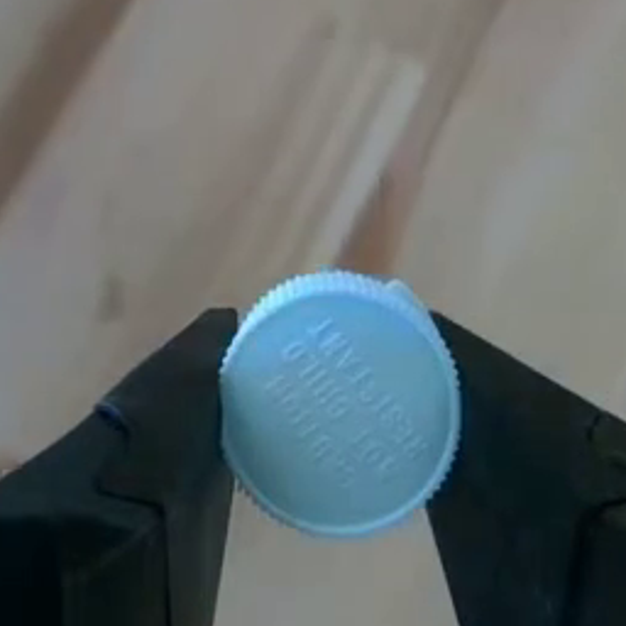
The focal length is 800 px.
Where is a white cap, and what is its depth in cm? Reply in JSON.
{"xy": [336, 375], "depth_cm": 8.4}
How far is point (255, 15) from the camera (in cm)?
23.6
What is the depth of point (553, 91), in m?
0.240
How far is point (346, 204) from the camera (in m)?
0.231
